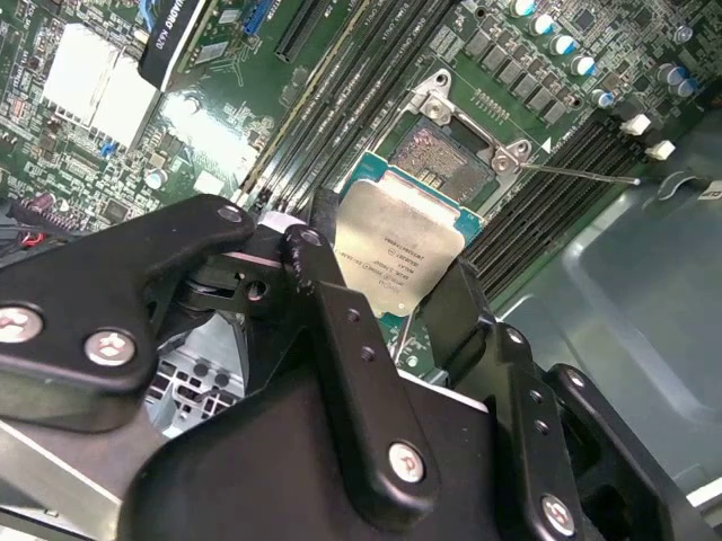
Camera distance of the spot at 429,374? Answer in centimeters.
31.0 centimeters
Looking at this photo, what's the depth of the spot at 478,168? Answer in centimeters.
23.7 centimeters
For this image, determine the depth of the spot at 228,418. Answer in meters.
0.064 meters
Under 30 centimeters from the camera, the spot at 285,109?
yes
